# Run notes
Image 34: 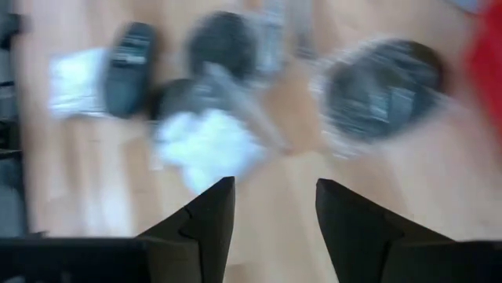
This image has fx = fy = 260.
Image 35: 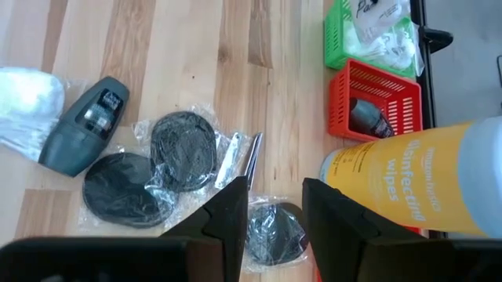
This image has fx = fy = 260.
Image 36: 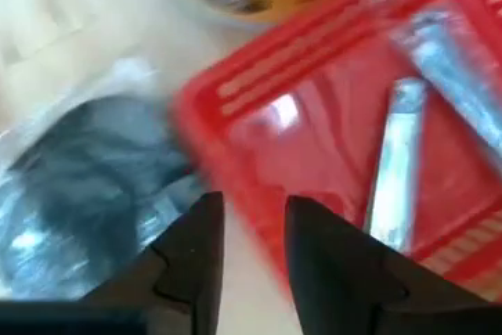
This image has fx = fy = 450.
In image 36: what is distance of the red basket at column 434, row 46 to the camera 7.4 inches
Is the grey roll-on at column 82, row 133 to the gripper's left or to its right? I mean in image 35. Left
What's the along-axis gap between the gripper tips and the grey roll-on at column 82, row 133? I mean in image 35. 5.0 inches
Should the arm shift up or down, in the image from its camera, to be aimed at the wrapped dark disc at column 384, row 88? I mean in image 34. Up
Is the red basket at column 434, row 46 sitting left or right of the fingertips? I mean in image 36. Right
